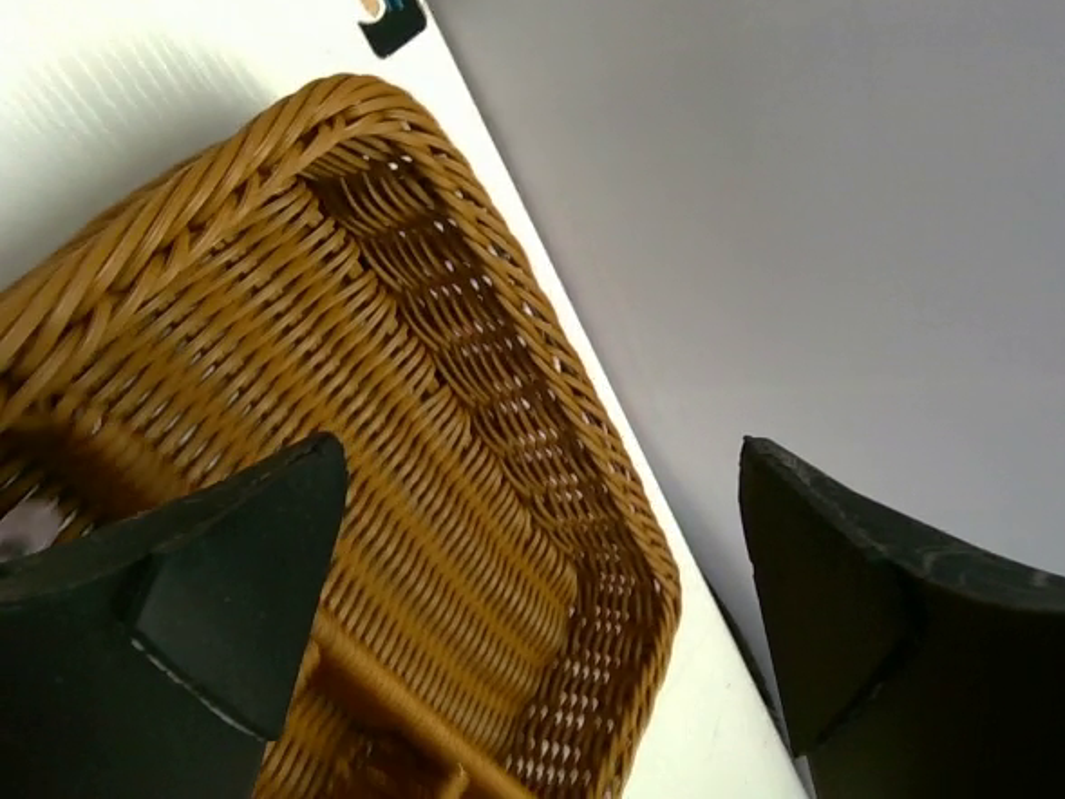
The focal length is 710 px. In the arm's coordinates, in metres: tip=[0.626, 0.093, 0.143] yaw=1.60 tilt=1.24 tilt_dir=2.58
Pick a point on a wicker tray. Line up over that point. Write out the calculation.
Wicker tray: at (322, 273)
Where the gripper would land: (216, 430)
Offset right in the image ~ 0.032 m
Offset up in the image ~ 0.051 m
Image right, in the arm's axes = (cos(yaw), sin(yaw)) = (cos(1.60), sin(1.60)) = (-0.029, 1.000)
Image up, in the arm's axes = (-sin(yaw), cos(yaw)) = (-1.000, -0.029)
Move = offset right * image right + offset up * image up = 0.032 * (-0.029, 1.000) + 0.051 * (-1.000, -0.029) = (-0.052, 0.031) m
Target = tip + move = (0.626, 0.093) + (-0.052, 0.031) = (0.574, 0.124) m
Length of the move = sqrt((-0.052)**2 + 0.031**2) = 0.061 m
Lined up already (within 0.02 m)? 0.061 >= 0.02, so no
